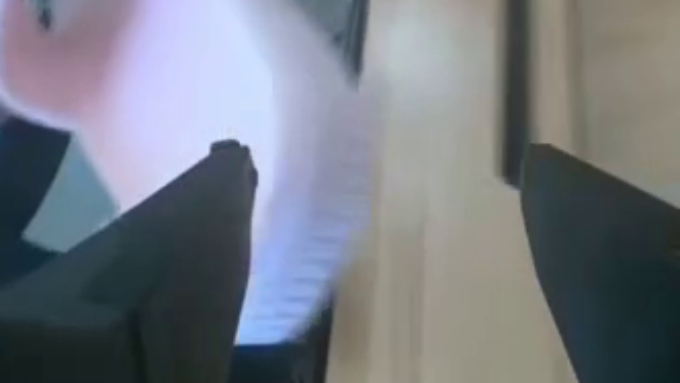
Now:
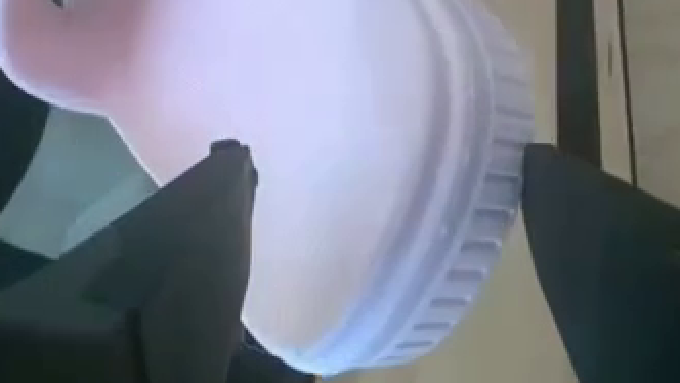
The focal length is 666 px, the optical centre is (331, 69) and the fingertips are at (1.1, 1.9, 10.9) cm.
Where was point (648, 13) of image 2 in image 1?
[600, 5]
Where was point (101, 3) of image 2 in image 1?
[88, 27]
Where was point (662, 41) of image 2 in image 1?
[610, 31]
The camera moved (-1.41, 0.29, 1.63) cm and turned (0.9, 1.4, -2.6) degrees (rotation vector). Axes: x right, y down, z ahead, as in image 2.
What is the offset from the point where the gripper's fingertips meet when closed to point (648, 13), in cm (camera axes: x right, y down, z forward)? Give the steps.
Match in image 1: (600, 5)
Lens distortion: small
With the camera's turn undone = (600, 5) rotated by (-0.9, -1.4, 2.6) degrees = (583, 28)
Parallax in x = 583 - 648 = -65 px
Pixels from centre = 583 - 331 = 252 px
Depth = (focal length * move right - pixels from centre * move ahead) / parallax = (666 * (-1.41) - 252 * 1.63) / (-65) = (-939.06 - 410.76) / (-65) = -1349.82 / (-65) = 20.8 cm
Right of the camera = (x - centre x) * depth / focal length = (648 - 331) * 20.8 / 666 = 9.9 cm
Down from the camera = (y - centre y) * depth / focal length = (13 - 69) * 20.8 / 666 = -1.7 cm
Offset = (right, down, depth) - fingertips = (9.9, -1.7, 20.8) - (1.1, 1.9, 10.9) = (8.8, -3.6, 9.9) cm
Between the fingers? no
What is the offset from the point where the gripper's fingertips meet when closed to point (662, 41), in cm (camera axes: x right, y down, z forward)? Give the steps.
Match in image 1: (610, 31)
Lens distortion: small
With the camera's turn undone = (610, 31) rotated by (-0.9, -1.4, 2.6) degrees = (592, 54)
Parallax in x = 592 - 662 = -70 px
Pixels from centre = 592 - 331 = 261 px
Depth = (focal length * move right - pixels from centre * move ahead) / parallax = (666 * (-1.41) - 261 * 1.63) / (-70) = (-939.06 - 425.43) / (-70) = -1364.49 / (-70) = 19.5 cm
Right of the camera = (x - centre x) * depth / focal length = (662 - 331) * 19.5 / 666 = 9.7 cm
Down from the camera = (y - centre y) * depth / focal length = (41 - 69) * 19.5 / 666 = -0.8 cm
Offset = (right, down, depth) - fingertips = (9.7, -0.8, 19.5) - (1.1, 1.9, 10.9) = (8.6, -2.7, 8.6) cm
Between the fingers? no
